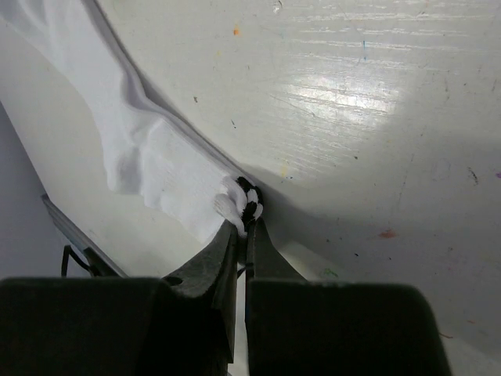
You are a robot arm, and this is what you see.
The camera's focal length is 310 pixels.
* **fingertips → the white ribbed fabric sock at (157, 158):** 75 millimetres.
